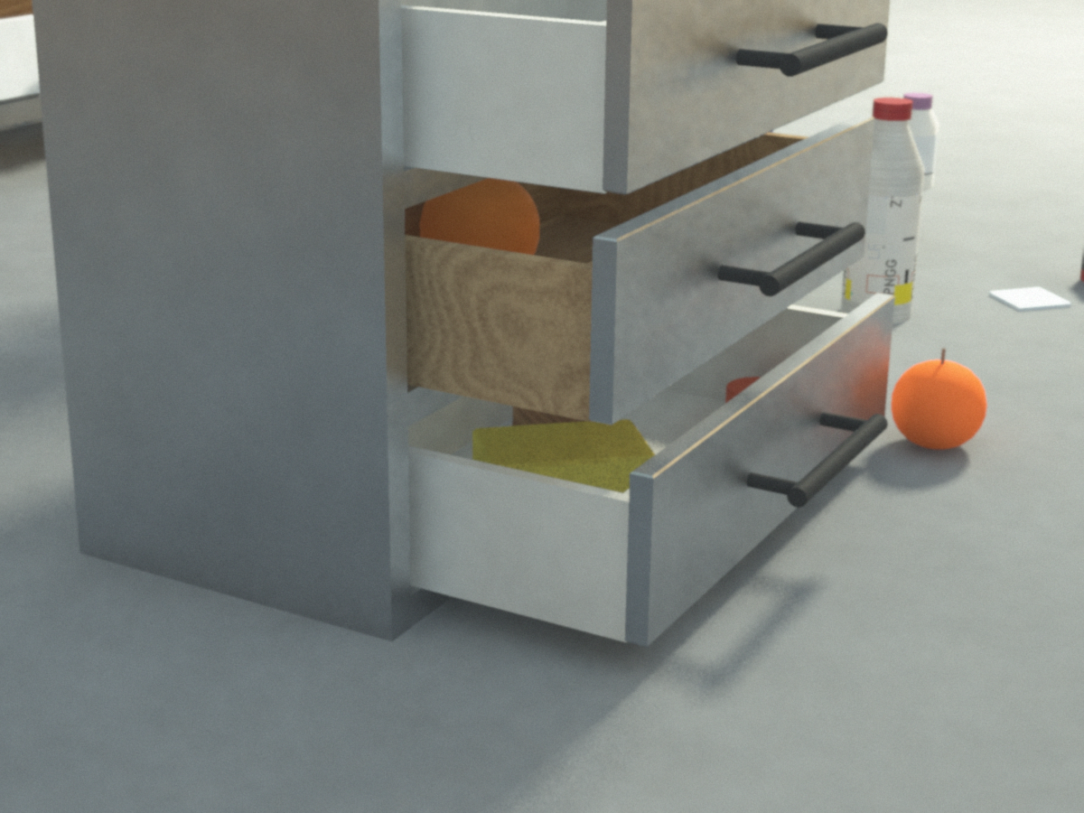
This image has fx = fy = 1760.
the tile at pixel (x=1030, y=299) vs the spot at pixel (x=558, y=387), which is further away
a) the tile at pixel (x=1030, y=299)
b) the spot at pixel (x=558, y=387)
Answer:
a) the tile at pixel (x=1030, y=299)
The bottle at pixel (x=890, y=214) — depth?
a) 1.350m
b) 0.799m
Answer:
a) 1.350m
camera to the spot at pixel (x=864, y=346) distance pls
a) 1.909m
b) 0.312m
c) 1.043m
d) 0.570m
Answer:
c) 1.043m
Let me know the depth of the spot at pixel (x=926, y=244).
a) 6.990m
b) 1.614m
c) 2.630m
d) 4.288m
Answer:
b) 1.614m
